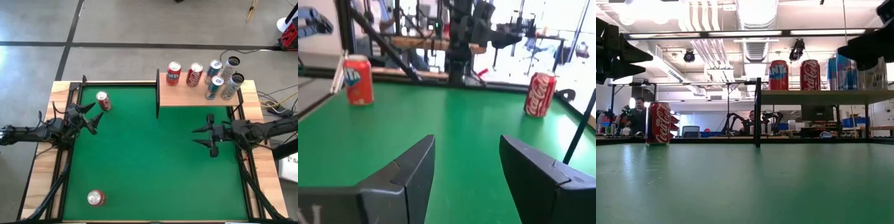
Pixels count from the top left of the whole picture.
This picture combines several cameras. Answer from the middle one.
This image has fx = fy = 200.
**Need to know how long the cola can at <539, 94> is before moving on. [inches] Tell me briefly.**
I'd put the cola can at <539, 94> at 4.7 in.

**Does the cola can at <539, 94> surpass 4 in in width? Write 1 for yes and 0 for no.**
0

**Depth estimate for the cola can at <539, 94>, please. [inches] Tell me briefly.**
That's 20.8 in.

